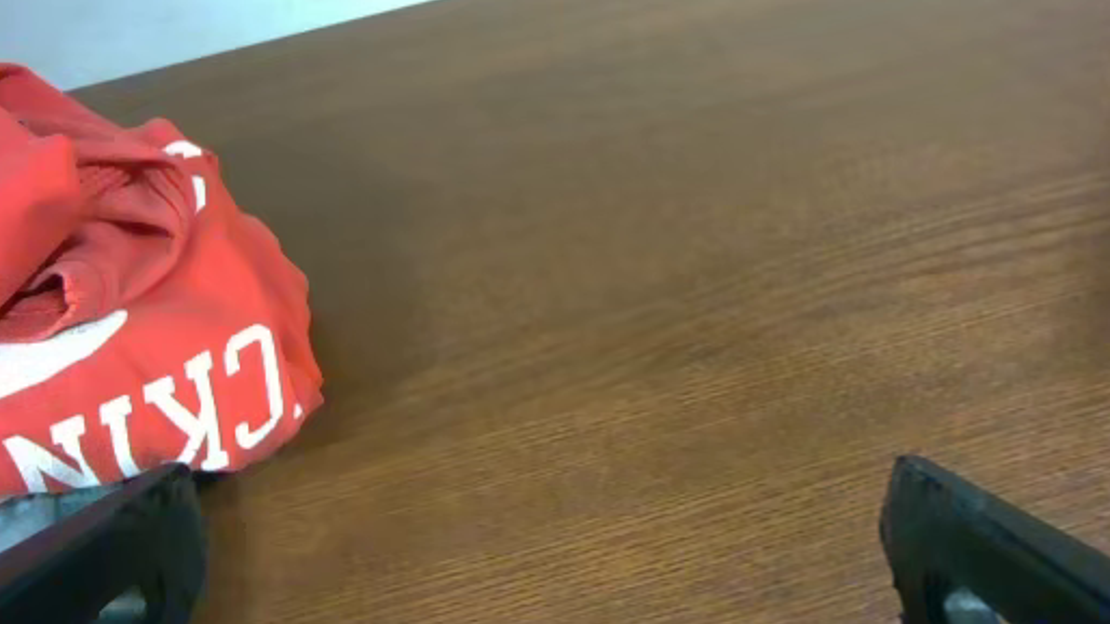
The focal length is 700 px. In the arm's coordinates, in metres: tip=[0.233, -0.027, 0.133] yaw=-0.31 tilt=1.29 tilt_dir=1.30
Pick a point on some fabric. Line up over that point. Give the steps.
Fabric: at (165, 376)
Going straight down, the gripper lands: below the image
Offset right in the image ~ -0.135 m
Offset up in the image ~ 0.089 m
Image right, in the arm's axes = (cos(yaw), sin(yaw)) = (cos(-0.31), sin(-0.31)) = (0.952, -0.305)
Image up, in the arm's axes = (-sin(yaw), cos(yaw)) = (0.305, 0.952)
Move = offset right * image right + offset up * image up = -0.135 * (0.952, -0.305) + 0.089 * (0.305, 0.952) = (-0.101, 0.126) m
Target = tip + move = (0.233, -0.027) + (-0.101, 0.126) = (0.132, 0.099) m
Distance to move = sqrt((-0.101)**2 + 0.126**2) = 0.161 m
Already lined up (within 0.02 m)? 0.161 >= 0.02, so no
